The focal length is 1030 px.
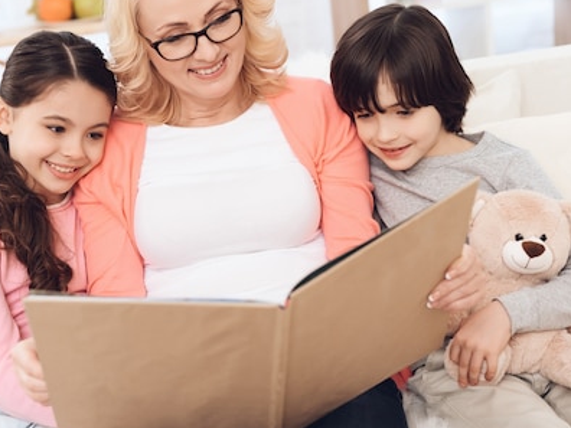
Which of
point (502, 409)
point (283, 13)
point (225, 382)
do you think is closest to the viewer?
point (225, 382)

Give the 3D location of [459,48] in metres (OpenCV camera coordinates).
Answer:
(0.61, -0.59, 3.66)

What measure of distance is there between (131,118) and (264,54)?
0.80ft

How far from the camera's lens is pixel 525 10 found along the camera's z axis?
426 centimetres

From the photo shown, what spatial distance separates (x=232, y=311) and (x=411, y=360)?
0.38 meters

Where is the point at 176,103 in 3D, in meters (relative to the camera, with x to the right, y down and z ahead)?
(-0.18, -0.18, 1.70)

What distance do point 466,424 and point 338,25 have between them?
2.27 m

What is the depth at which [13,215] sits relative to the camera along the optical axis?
153cm

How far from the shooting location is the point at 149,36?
1.61 m

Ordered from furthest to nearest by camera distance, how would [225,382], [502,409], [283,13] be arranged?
[283,13] → [502,409] → [225,382]

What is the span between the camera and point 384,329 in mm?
1310

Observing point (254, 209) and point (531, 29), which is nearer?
point (254, 209)

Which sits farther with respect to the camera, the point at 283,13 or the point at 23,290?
the point at 283,13

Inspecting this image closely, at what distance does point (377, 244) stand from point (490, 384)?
0.48 metres

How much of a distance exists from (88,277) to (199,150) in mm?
268

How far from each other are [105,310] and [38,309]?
73 mm

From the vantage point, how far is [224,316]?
114 cm

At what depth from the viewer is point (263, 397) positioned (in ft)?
4.18

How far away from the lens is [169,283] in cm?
162

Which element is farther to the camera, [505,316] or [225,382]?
[505,316]

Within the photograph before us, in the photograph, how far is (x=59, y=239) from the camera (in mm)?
1634

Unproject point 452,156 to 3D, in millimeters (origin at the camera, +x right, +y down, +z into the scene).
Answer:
(273, -95, 1707)

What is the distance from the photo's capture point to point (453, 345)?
1.56 meters
